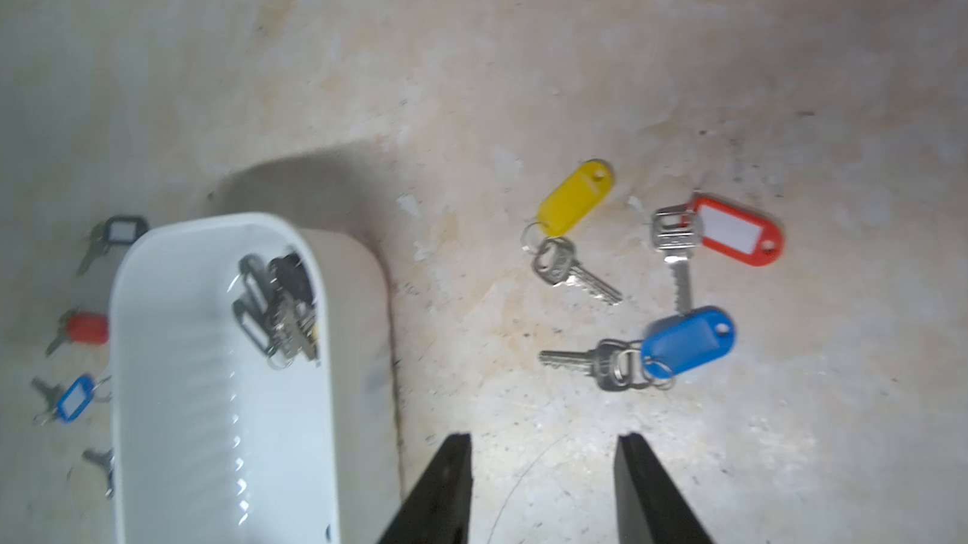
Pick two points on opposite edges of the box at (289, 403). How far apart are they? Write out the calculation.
Actual size ≈ 16.0 cm
Opposite edges: (111, 409), (396, 401)
Apparent size = √((396 - 111)² + (409 - 401)²) = 285 px
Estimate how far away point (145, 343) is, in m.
0.244
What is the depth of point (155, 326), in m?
0.247
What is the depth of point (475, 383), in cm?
24.5
